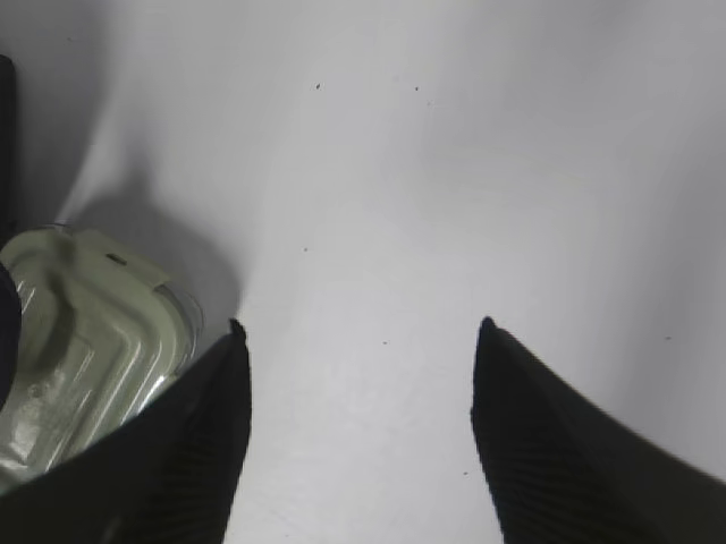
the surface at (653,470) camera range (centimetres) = 7
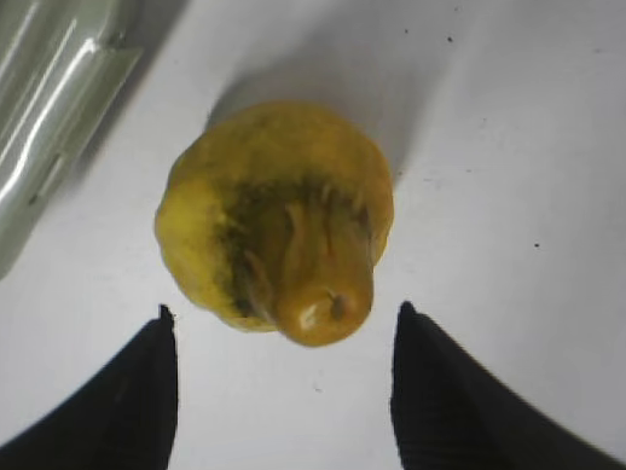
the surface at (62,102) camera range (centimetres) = 15
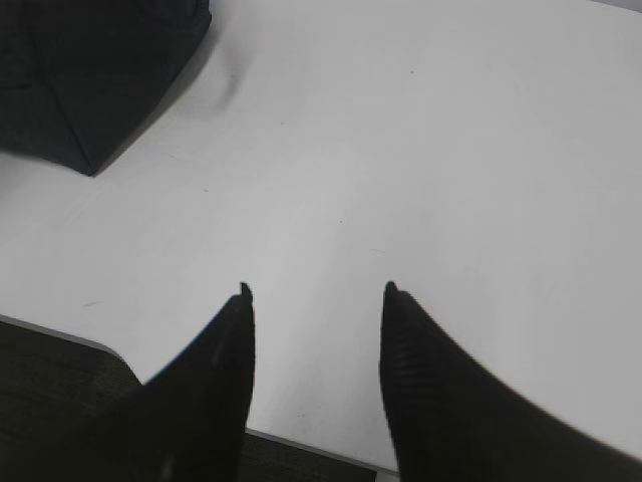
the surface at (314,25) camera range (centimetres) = 55
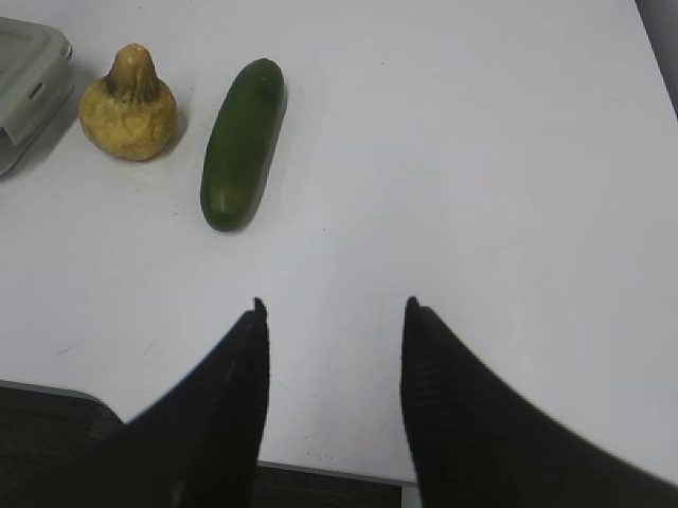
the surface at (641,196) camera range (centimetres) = 44
